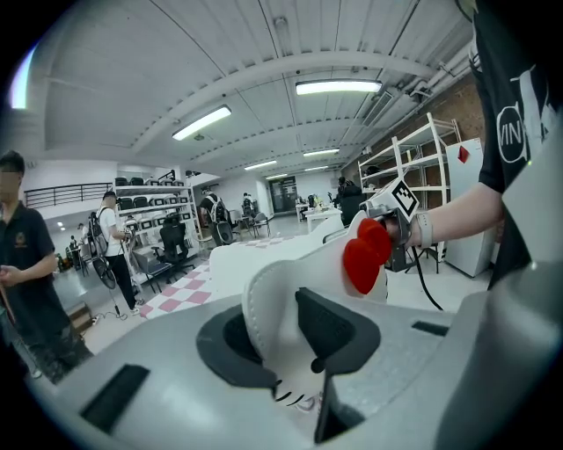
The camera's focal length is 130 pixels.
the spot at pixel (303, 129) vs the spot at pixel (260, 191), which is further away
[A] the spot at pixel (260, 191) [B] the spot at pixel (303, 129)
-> [A]
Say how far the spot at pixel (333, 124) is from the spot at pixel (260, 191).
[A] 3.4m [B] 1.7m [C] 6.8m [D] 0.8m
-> [A]
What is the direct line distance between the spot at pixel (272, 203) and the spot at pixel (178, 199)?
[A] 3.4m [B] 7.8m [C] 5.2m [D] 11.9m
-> [A]
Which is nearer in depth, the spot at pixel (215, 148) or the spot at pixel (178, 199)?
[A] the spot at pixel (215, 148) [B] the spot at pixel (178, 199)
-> [B]
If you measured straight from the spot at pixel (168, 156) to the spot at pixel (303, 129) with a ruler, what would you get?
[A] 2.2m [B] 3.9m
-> [B]
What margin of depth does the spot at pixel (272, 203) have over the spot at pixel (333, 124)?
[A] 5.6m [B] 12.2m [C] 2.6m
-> [C]
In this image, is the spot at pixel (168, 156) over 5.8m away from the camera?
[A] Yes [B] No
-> [B]
